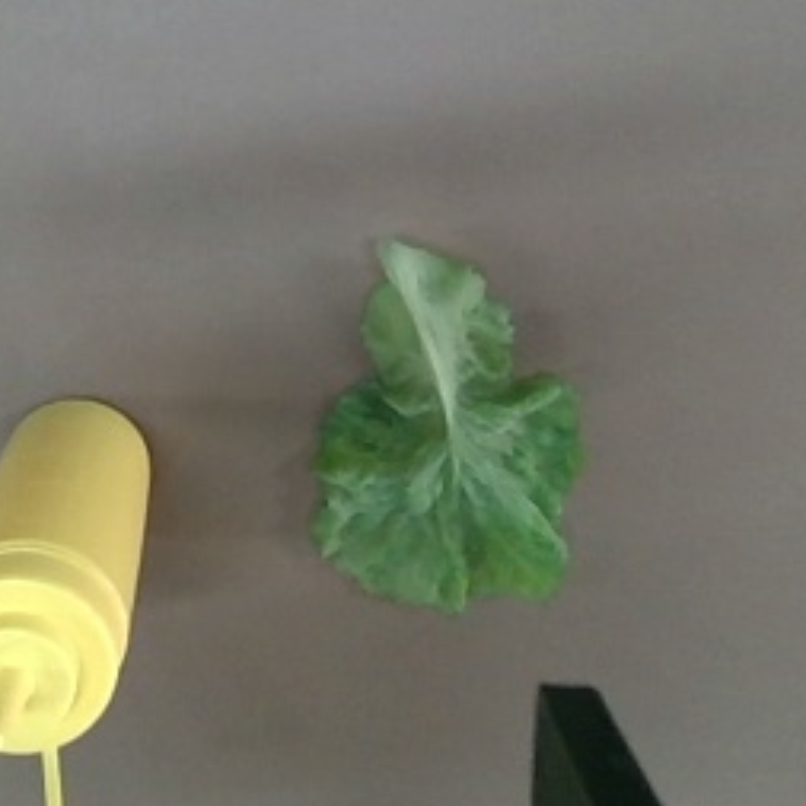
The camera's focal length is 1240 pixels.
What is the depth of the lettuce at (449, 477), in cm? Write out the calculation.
Actual span ≈ 14.0 cm
Endpoints: (408, 603), (507, 307)
Apparent span = sqrt((507 - 408)^2 + (603 - 307)^2) = 312 px
Distance from the camera = focal length * actual span / apparent span = 1240 * 14.0 / 312 = 55.6 cm
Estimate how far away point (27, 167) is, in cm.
50.8
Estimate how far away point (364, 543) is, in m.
0.54
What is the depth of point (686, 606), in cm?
55.5
